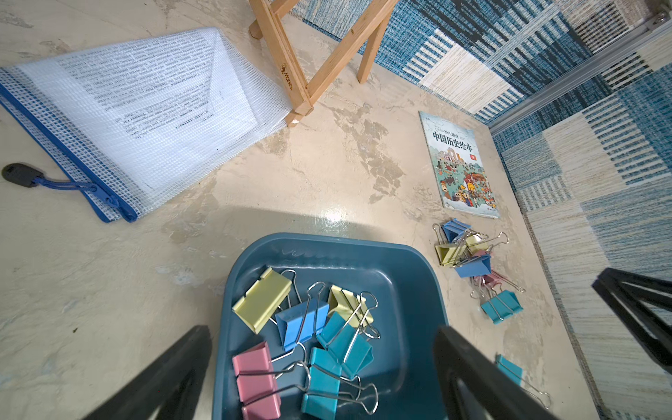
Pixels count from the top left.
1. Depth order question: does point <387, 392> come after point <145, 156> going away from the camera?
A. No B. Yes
B
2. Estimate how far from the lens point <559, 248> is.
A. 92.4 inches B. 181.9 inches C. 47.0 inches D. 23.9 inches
D
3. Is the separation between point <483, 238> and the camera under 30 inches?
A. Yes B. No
A
